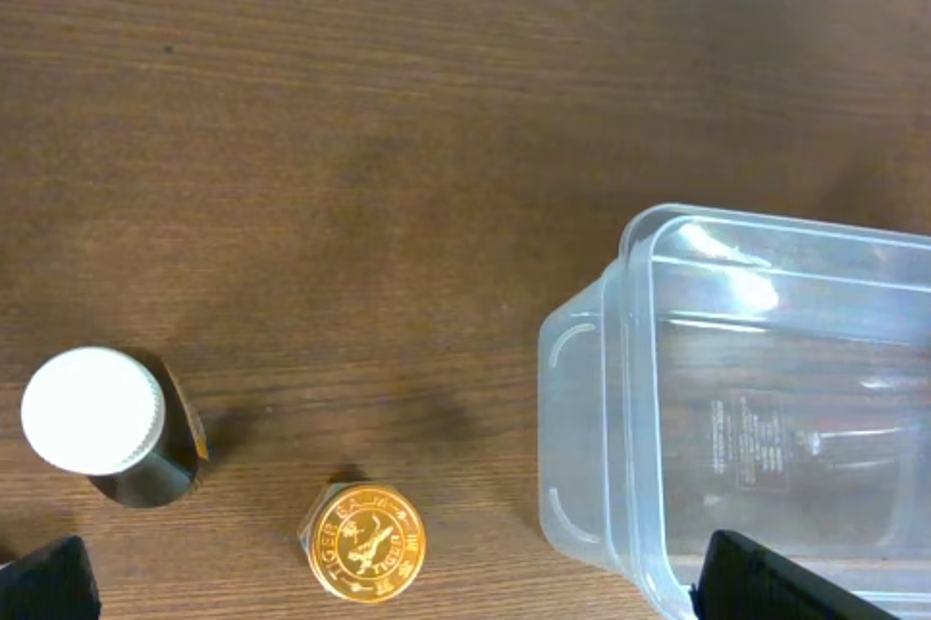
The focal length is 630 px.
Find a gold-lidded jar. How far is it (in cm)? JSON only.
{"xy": [361, 543], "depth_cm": 20.9}
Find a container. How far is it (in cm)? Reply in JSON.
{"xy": [787, 403], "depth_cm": 31.6}
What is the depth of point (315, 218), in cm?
28.7
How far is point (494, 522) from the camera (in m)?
0.27
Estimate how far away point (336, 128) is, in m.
0.30
